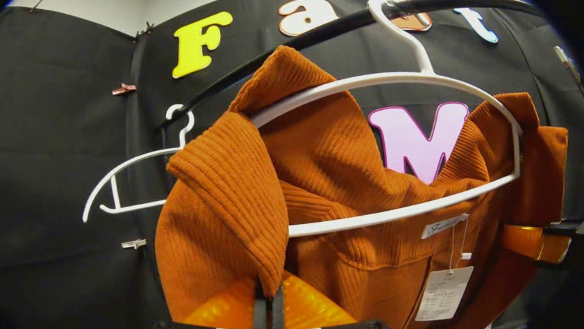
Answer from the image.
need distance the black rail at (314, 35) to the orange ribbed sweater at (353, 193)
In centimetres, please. 16.6 centimeters.
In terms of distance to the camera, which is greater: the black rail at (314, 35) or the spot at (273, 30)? The spot at (273, 30).
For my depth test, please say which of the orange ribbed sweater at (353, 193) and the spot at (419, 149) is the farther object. The spot at (419, 149).
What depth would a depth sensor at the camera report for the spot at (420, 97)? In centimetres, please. 58.5 centimeters.
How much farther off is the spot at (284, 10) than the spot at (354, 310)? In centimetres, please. 52.3 centimeters.
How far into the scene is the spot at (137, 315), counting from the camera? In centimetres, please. 53.0 centimeters.
